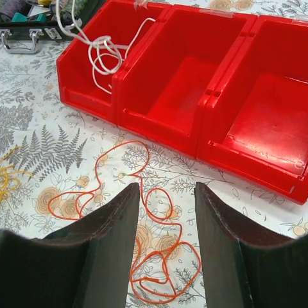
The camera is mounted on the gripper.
sensor-to-red tray at pixel (156, 131) distance (cm): 31.0
viewer distance to the spot at (302, 128) (cm): 29.0
the spot at (8, 40) vs the spot at (145, 143) farther: spot at (8, 40)
the spot at (157, 45)–the red tray at pixel (156, 131) distance (cm): 11.9
d(the spot at (177, 142), the spot at (141, 79)) (cm): 10.2
distance camera to the spot at (177, 142) (cm): 29.6
the spot at (157, 45) distance from lens (cm): 33.4
